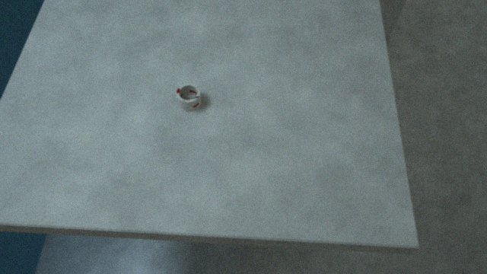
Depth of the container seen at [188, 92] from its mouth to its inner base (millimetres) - 19 millimeters
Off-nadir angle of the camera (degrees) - 30 degrees
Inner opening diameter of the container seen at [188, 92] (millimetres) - 23 millimeters
